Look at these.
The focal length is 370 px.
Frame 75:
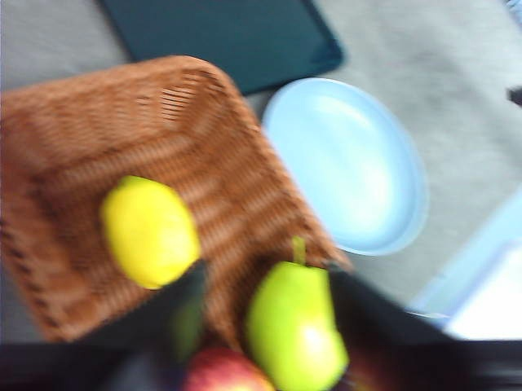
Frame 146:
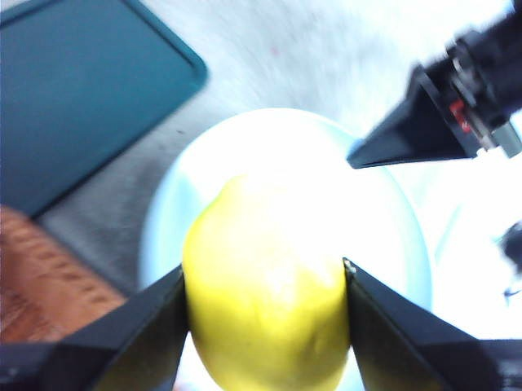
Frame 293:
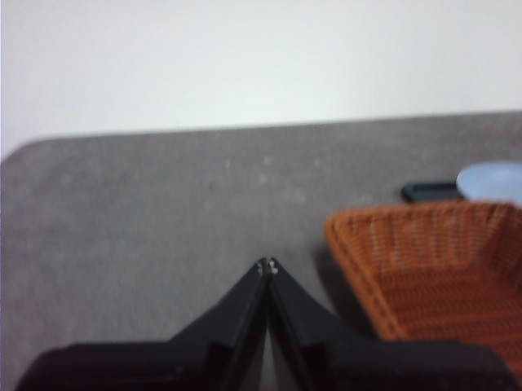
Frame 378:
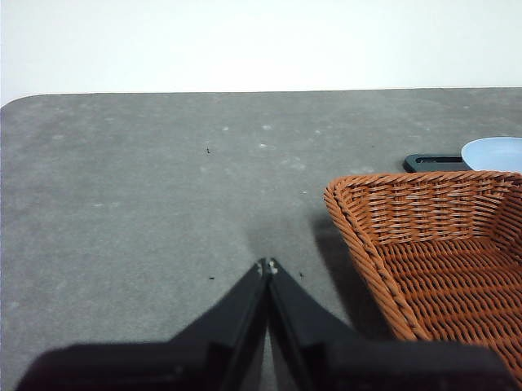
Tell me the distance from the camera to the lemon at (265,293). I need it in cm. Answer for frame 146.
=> Approximately 9.7 cm.
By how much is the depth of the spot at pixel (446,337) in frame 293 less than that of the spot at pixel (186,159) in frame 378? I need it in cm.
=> 20.9 cm.
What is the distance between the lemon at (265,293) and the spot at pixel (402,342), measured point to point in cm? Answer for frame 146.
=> Approximately 3.4 cm.
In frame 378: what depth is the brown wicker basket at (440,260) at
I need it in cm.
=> Approximately 31.2 cm.
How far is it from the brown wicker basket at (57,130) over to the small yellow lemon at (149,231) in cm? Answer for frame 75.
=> Approximately 10.2 cm.
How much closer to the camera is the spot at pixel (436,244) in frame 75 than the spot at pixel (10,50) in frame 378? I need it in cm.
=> 20.2 cm.
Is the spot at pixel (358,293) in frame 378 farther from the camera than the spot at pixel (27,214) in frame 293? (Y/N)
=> N.
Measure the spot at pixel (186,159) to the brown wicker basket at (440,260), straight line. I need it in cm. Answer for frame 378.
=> Approximately 31.9 cm.
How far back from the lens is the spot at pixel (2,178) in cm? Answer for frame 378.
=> Approximately 42.5 cm.
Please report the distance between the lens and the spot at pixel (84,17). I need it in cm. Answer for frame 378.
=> Approximately 63.7 cm.
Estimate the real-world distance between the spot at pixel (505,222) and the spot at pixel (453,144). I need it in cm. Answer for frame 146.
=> Approximately 31.2 cm.
